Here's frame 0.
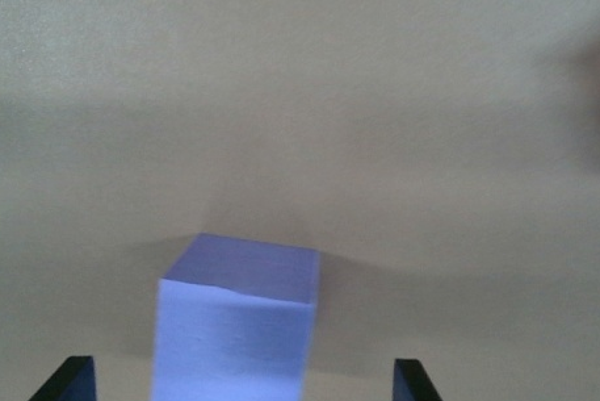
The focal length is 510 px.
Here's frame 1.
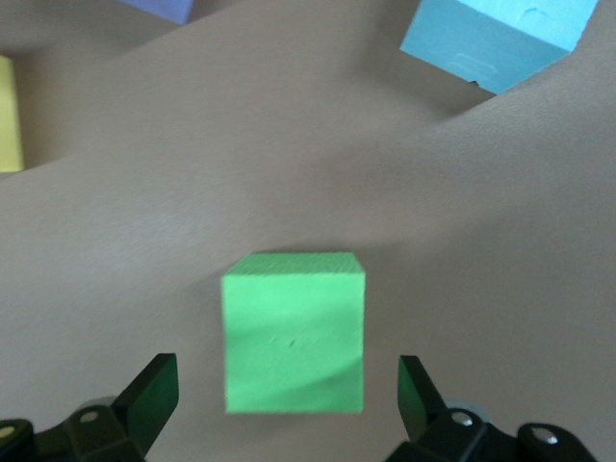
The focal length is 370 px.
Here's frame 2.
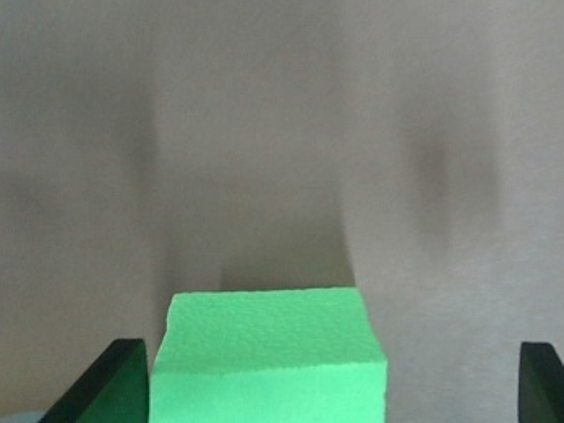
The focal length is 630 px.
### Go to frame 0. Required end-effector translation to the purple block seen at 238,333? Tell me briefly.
Travel 0.4 cm left, 0.7 cm up and 3.2 cm forward.

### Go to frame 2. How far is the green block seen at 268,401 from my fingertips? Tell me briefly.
It measures 2.0 cm.

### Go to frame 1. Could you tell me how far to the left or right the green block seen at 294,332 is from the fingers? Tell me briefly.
Estimate: 0.3 cm right.

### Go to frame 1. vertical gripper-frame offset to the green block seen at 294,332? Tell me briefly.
2.1 cm up relative to the gripper axis.

